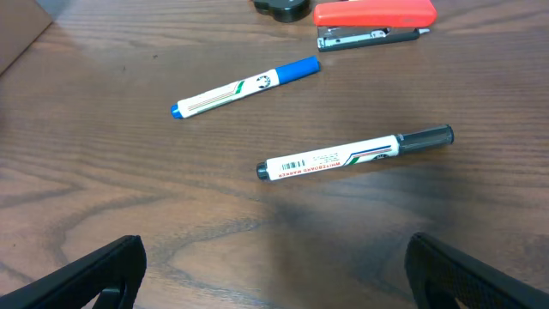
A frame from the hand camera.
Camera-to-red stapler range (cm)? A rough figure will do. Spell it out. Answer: Twenty-four centimetres
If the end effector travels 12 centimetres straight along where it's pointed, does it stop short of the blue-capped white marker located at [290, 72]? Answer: Yes
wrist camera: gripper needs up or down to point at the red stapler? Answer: Up
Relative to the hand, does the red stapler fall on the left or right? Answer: Right
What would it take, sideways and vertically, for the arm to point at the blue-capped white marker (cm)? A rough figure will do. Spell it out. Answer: Right: two centimetres / up: three centimetres
